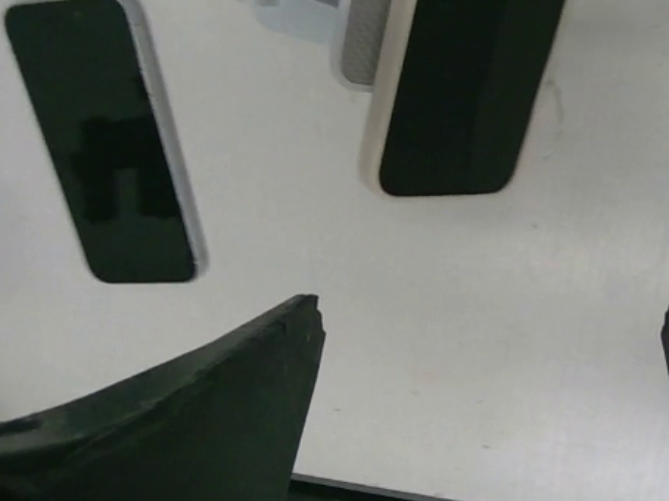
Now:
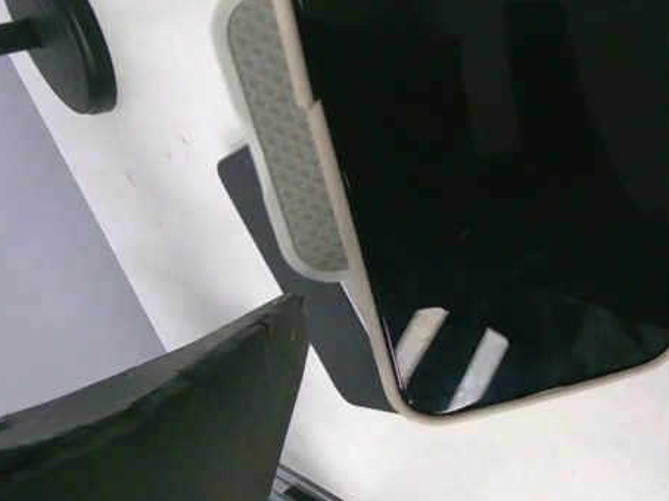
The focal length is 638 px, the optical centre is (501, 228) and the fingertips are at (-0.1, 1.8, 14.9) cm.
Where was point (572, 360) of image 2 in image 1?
[462, 179]
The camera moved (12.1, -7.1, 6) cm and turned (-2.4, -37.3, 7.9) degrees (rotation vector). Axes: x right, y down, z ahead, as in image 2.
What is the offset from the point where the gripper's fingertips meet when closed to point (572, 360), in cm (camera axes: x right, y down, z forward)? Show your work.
Same point in image 1: (462, 179)
Lens distortion: small
Corrected for the turn = (462, 179) rotated by (2.4, 37.3, -7.9) degrees = (917, 112)
Parallax in x = 917 - 572 = 345 px
Pixels from centre = 917 - 501 = 416 px
Depth = (focal length * move right - pixels from centre * move ahead) / parallax = (638 * 12.1 - 416 * 6) / 345 = (7719.8 - 2496) / 345 = 5223.8 / 345 = 15.1 cm
Right of the camera = (x - centre x) * depth / focal length = (572 - 501) * 15.1 / 638 = 1.7 cm
Down from the camera = (y - centre y) * depth / focal length = (360 - 228) * 15.1 / 638 = 3.1 cm
Offset = (right, down, depth) - fingertips = (1.7, 3.1, 15.1) - (-0.1, 1.8, 14.9) = (1.8, 1.3, 0.2) cm
Is that point where the fingertips would close? yes
